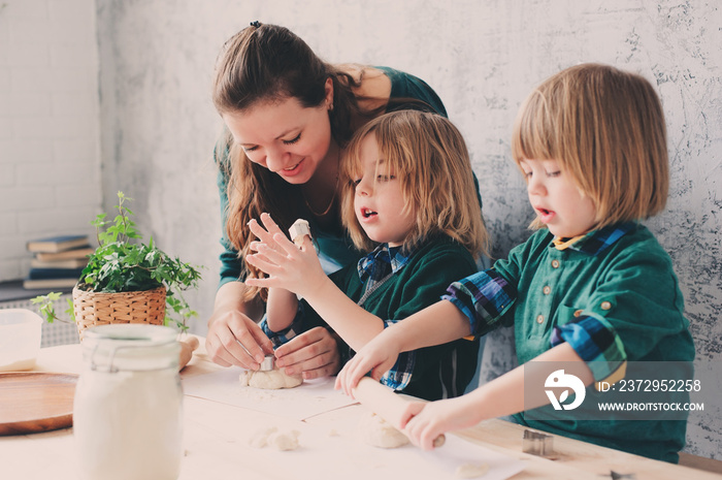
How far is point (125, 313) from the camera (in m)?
1.292
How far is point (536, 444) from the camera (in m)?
0.896
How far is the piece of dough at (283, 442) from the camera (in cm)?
89.9
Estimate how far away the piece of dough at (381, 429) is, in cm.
90.9
